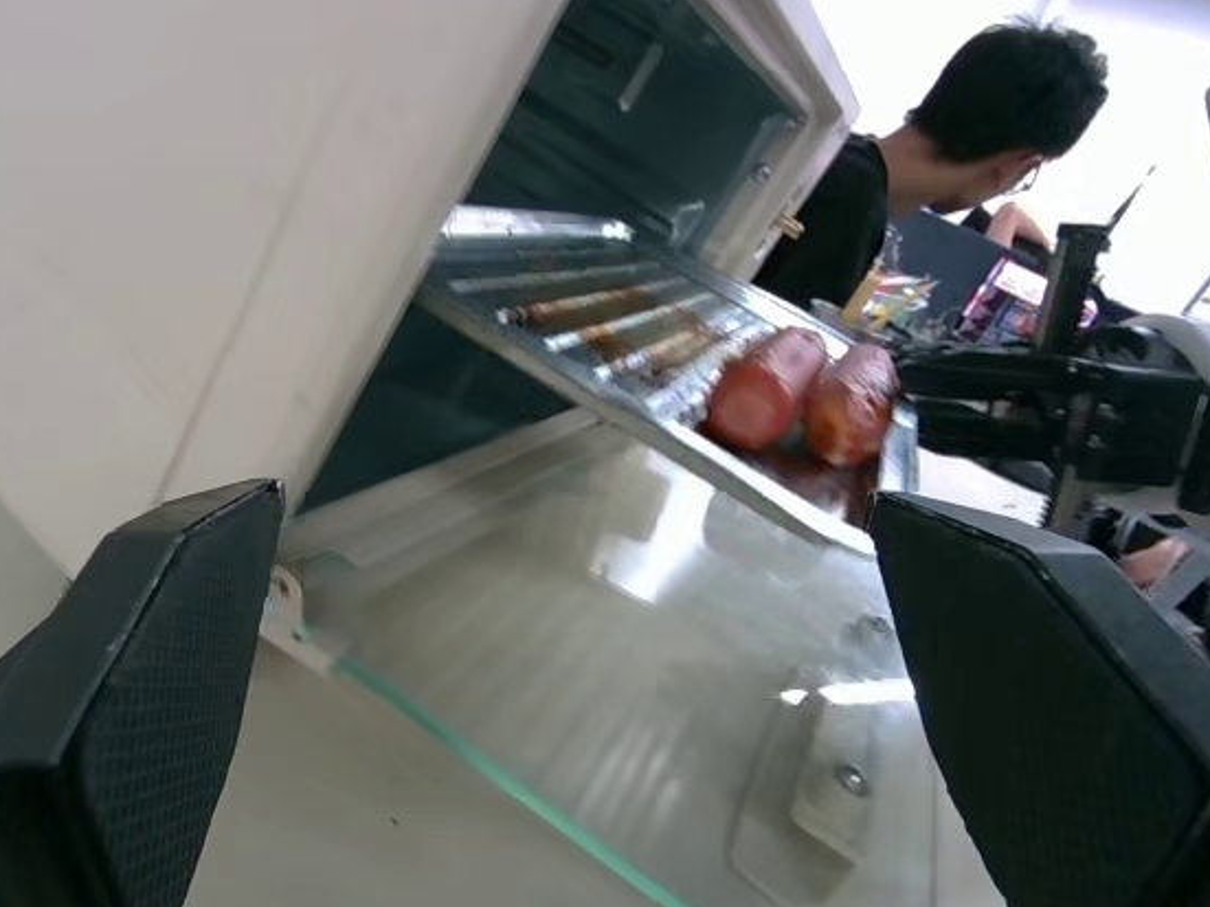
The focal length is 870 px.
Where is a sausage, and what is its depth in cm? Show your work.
Position in the image: (758, 400)
Opposite edges: (727, 366), (802, 403)
Size in pixels = sqrt((802 - 727)^2 + (403 - 366)^2) = 84 px
Physical size ≈ 2.2 cm
Depth = focal length * physical size / size in pixels = 870 * 2.2 / 84 = 22.8 cm
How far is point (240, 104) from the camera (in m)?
0.151
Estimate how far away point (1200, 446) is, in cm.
27.6
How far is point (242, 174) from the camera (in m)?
0.154
